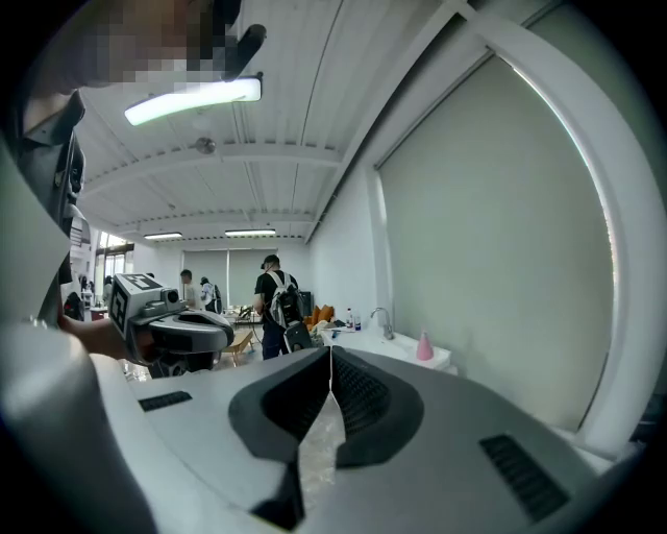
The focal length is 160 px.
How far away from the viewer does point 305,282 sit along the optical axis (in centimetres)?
492.7

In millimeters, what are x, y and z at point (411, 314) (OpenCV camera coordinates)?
(677, 397, 1252)

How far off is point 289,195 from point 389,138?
79.77 inches

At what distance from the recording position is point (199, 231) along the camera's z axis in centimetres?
359.0

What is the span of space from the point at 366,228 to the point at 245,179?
204.5 cm

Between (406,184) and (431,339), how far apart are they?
131.6 cm

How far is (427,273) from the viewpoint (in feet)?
3.588

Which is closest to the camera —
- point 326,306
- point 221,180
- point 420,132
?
point 420,132

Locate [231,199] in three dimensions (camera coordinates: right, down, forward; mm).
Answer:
(-1925, -1314, 2572)

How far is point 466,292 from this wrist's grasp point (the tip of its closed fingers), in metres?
1.075

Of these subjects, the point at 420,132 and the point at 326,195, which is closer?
the point at 420,132

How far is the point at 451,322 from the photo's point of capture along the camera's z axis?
874 mm

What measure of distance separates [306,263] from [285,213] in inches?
77.26

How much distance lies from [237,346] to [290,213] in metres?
2.850

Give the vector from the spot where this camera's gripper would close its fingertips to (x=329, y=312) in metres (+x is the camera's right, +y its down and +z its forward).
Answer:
(-0.044, 0.729, 2.638)

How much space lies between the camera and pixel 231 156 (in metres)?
1.355

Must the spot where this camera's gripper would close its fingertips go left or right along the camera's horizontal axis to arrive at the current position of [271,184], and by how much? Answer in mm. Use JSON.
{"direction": "left", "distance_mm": 1004}

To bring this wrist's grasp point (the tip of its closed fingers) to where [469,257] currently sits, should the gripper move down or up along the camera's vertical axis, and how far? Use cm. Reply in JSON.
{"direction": "up", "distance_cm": 12.1}

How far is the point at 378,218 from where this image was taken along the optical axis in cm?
156.2

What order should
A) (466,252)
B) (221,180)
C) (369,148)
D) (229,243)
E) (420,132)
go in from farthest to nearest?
(229,243) > (221,180) > (369,148) > (420,132) > (466,252)

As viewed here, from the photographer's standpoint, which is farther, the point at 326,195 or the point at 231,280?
the point at 231,280

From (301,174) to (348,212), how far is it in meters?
0.959

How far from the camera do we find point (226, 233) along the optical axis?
3.133m

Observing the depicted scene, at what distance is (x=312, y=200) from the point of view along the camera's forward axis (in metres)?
2.995

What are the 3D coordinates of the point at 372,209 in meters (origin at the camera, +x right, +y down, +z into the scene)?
(0.413, -0.616, 1.550)

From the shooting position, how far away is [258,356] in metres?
2.414
